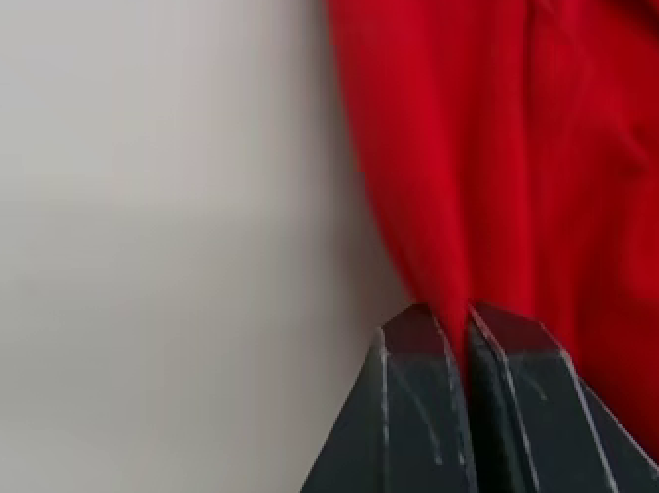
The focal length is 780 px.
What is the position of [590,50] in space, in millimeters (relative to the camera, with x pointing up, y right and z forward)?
(38, 51, 149)

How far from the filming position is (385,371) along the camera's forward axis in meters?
0.07

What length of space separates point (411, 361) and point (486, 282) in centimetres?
3.1

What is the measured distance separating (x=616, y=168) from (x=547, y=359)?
0.06 m

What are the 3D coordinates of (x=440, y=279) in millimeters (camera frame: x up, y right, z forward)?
(-4, 13, 92)

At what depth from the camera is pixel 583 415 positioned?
6.7 cm

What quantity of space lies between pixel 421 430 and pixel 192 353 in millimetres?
52

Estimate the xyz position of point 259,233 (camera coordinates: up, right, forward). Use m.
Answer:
(0.002, -0.011, 0.122)

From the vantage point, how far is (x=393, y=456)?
0.06 metres

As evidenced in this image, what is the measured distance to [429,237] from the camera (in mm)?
100

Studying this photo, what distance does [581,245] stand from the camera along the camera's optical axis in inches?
4.36

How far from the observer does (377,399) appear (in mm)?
69

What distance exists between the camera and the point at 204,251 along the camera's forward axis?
0.12 metres

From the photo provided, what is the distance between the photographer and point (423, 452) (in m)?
0.06

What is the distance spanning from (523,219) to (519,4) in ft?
0.19

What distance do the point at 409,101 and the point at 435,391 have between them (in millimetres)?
62

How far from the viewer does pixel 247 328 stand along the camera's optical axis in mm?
112
